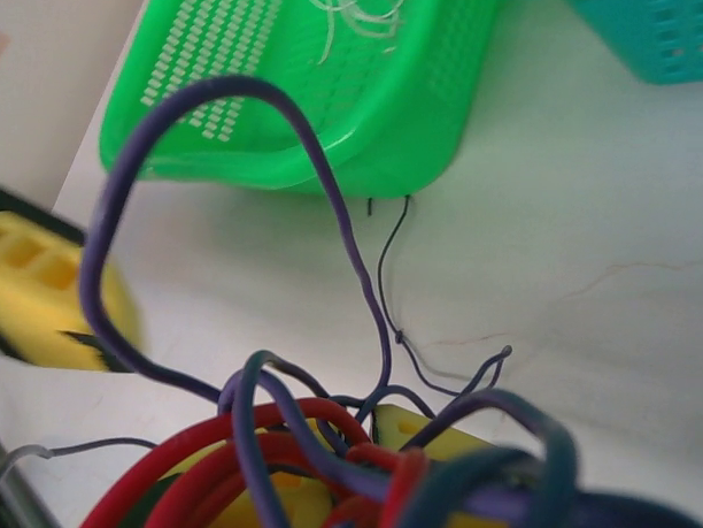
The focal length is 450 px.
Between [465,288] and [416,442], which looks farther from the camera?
[465,288]

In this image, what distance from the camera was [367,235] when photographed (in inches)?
10.48

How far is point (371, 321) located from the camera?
0.800 ft

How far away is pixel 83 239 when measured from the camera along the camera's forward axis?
13.1cm

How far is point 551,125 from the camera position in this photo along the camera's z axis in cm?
21.7

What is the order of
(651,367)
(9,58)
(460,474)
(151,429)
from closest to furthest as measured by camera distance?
(460,474) → (651,367) → (151,429) → (9,58)

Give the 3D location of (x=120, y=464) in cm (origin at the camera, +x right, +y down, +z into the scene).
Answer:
(-17.5, 15.2, 34.0)

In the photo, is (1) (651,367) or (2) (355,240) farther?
(2) (355,240)

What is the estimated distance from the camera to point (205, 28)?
345mm

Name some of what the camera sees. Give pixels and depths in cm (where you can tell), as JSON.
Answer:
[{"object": "cables", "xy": [298, 436]}, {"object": "green basket", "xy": [435, 148], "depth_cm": 22.5}, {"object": "thin dark strand", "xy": [379, 267]}]

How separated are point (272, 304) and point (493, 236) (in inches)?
5.82

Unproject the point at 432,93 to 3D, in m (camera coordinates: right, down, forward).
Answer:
(0.036, -0.075, 0.198)

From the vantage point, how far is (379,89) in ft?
0.504

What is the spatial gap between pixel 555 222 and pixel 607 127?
0.049m

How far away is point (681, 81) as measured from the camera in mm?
181

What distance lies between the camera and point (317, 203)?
0.300 m

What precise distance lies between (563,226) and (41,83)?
0.745 meters

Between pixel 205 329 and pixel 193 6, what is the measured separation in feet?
0.798
